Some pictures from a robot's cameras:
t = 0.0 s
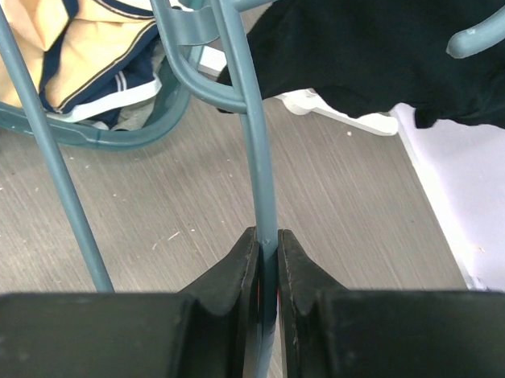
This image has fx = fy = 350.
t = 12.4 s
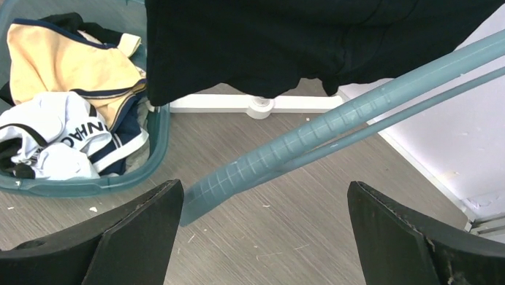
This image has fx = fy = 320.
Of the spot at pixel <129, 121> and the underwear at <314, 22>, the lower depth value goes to the underwear at <314, 22>.
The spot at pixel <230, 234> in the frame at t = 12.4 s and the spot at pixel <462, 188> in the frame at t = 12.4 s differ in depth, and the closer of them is the spot at pixel <230, 234> in the frame at t = 12.4 s.
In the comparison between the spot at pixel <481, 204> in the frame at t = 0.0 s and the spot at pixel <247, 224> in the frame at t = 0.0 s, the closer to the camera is the spot at pixel <247, 224> in the frame at t = 0.0 s.
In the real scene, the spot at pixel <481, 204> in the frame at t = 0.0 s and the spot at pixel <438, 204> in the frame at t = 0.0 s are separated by 7 centimeters, point to point.
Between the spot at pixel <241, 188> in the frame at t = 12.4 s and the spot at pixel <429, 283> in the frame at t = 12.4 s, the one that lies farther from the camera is the spot at pixel <241, 188> in the frame at t = 12.4 s.
